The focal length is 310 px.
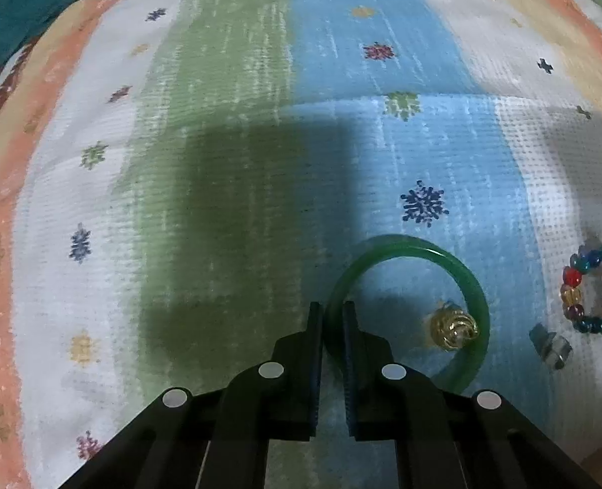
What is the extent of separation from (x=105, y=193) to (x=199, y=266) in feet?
0.26

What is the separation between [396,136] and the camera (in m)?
0.15

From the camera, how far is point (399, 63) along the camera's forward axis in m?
0.16

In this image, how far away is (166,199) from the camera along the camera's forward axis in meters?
0.15

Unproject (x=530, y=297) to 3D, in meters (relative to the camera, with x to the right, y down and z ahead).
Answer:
(0.109, 0.027, 0.116)

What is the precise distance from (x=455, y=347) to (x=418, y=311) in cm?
2.4

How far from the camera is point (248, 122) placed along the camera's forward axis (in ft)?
0.52

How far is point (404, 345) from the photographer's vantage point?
120 mm

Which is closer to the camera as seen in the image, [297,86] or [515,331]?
[515,331]

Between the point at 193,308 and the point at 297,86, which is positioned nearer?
the point at 193,308

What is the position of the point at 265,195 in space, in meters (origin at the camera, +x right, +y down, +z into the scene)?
(-0.017, -0.023, 0.144)

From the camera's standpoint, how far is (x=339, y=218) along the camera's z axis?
0.14 m

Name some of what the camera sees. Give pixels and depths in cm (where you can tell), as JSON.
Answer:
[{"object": "teal cloth", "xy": [20, 3]}, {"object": "silver ring", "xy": [551, 346]}, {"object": "gold ring", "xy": [454, 331]}, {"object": "striped bedspread", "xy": [236, 73], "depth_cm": 17.2}]

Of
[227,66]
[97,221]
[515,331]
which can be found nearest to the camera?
[515,331]

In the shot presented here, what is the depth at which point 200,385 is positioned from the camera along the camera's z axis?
0.12 meters

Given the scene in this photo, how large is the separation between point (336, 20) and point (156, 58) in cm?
14.0

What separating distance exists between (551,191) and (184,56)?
25.6 centimetres

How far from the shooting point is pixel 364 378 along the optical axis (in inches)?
2.97
